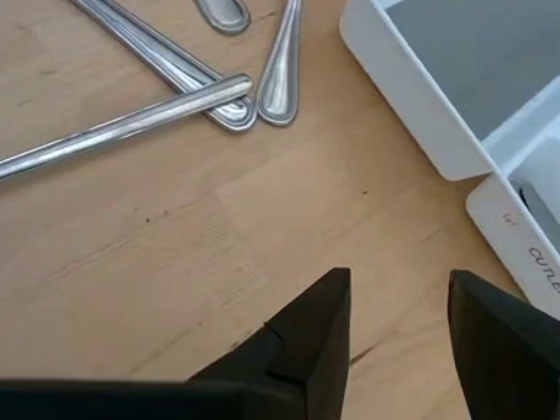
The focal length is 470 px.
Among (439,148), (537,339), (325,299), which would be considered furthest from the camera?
(439,148)

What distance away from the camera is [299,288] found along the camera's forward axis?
21.2cm

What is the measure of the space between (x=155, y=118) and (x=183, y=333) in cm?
8.9

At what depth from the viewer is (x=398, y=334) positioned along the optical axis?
0.723ft

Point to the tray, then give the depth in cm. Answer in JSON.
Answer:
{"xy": [484, 31], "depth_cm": 28.7}

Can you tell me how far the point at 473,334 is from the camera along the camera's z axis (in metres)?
0.082

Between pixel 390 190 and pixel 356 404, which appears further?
pixel 390 190

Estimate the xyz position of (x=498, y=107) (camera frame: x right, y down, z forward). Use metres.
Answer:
(0.134, -0.063, 0.274)

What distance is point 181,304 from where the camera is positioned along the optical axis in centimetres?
19.5

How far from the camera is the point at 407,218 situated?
0.783 feet

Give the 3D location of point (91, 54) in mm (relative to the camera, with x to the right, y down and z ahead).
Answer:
(-78, -65, 210)

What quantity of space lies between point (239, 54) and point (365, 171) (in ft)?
0.274

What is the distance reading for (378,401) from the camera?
20.9 centimetres

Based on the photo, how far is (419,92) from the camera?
0.212 metres

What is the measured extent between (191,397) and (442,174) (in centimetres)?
22.6

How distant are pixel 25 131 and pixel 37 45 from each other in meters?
0.038

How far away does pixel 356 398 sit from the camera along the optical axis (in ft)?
0.678

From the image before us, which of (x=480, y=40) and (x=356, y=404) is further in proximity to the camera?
(x=480, y=40)
